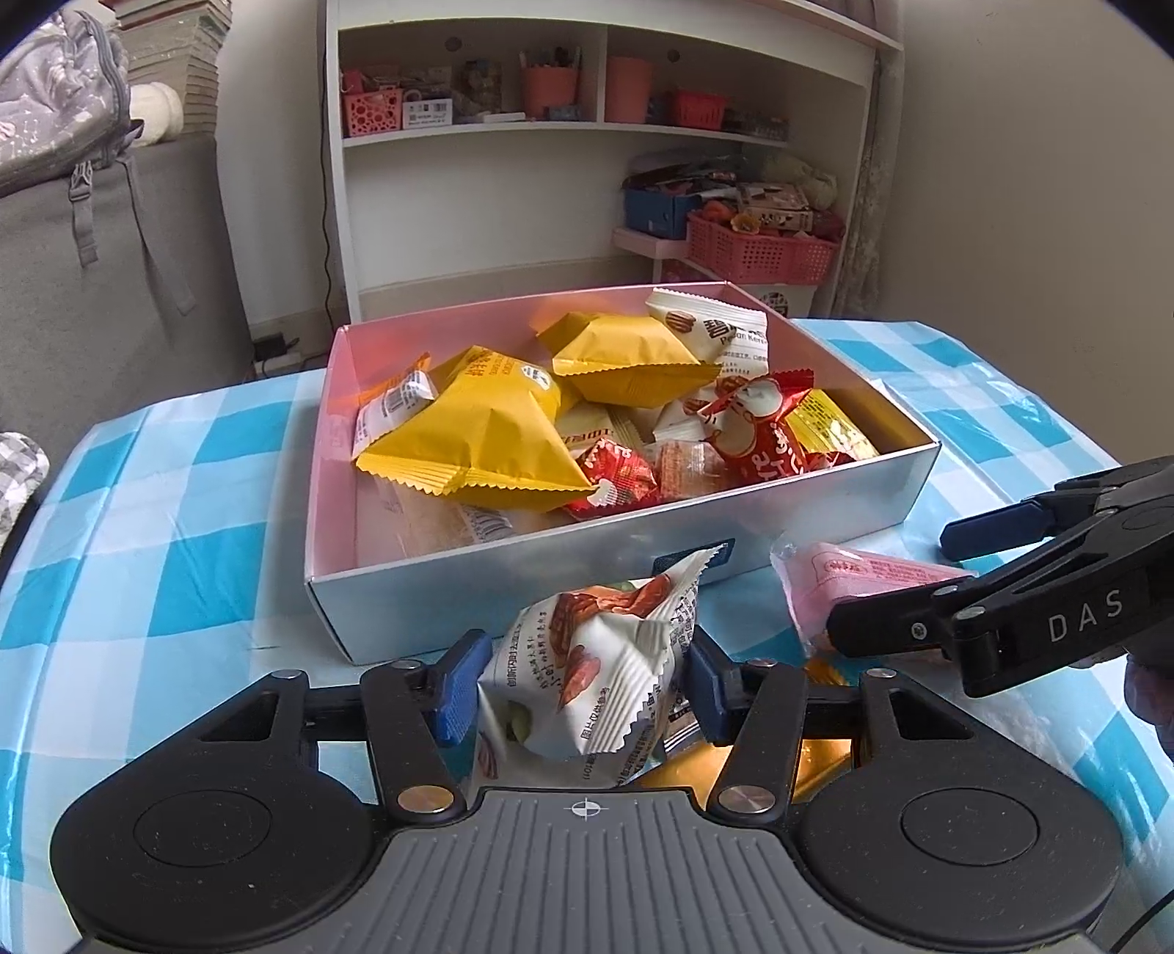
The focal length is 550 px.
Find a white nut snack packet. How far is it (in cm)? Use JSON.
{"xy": [577, 690], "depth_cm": 10.9}
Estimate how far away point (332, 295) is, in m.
0.944
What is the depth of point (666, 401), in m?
0.249
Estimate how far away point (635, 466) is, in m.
0.197
